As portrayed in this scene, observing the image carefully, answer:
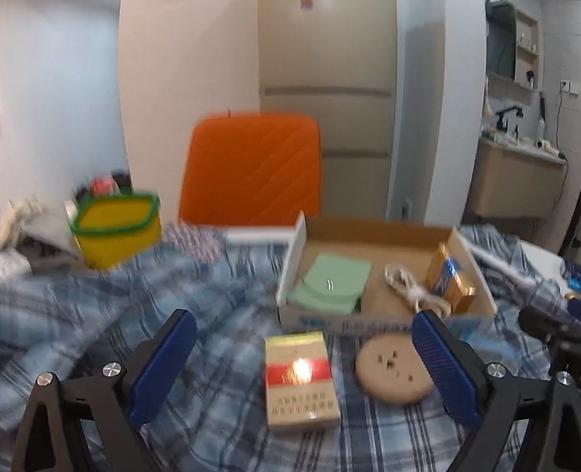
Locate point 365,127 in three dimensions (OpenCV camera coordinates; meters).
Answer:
(0.286, -0.417, 0.975)

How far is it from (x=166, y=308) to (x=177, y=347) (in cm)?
18.7

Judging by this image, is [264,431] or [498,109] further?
[498,109]

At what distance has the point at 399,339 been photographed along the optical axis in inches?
9.73

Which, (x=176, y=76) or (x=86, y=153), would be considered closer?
(x=176, y=76)

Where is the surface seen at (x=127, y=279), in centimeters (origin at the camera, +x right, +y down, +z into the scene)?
(-18.3, 4.8, 26.9)

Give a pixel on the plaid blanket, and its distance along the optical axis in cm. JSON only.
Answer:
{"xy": [215, 447], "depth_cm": 16.9}

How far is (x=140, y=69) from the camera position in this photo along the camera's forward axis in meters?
1.237

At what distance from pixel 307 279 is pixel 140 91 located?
1634 millimetres

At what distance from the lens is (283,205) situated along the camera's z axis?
624 millimetres

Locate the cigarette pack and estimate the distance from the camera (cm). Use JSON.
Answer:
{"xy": [300, 380], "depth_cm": 20.6}

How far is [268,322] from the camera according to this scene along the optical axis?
295 mm

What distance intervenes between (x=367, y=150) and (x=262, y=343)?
937 mm

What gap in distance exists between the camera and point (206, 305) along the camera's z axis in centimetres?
28.9

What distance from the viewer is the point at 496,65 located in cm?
122.8

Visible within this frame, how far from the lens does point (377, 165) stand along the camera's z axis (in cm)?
105.6

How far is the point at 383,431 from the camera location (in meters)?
0.178

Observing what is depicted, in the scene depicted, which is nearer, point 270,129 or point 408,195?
point 270,129

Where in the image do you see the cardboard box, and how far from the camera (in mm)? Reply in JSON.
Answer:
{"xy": [394, 236], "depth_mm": 402}

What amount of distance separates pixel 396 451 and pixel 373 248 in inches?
11.56
